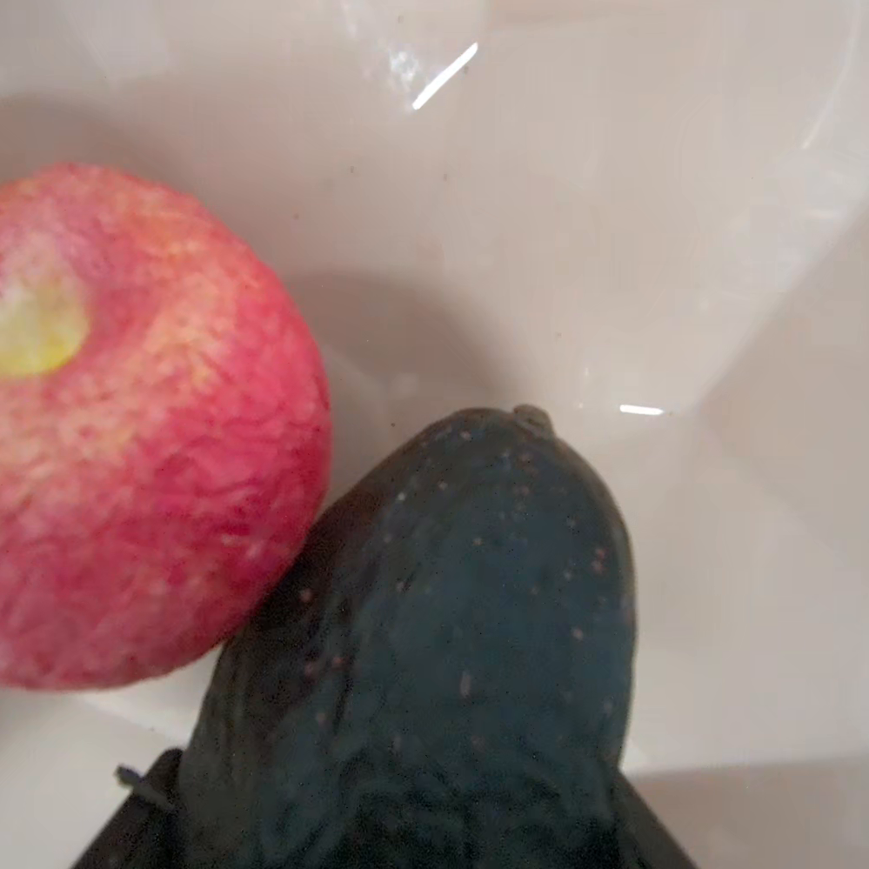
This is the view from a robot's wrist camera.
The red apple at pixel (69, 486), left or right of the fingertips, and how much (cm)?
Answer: left 3.0
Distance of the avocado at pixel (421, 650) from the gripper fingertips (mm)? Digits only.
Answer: 42
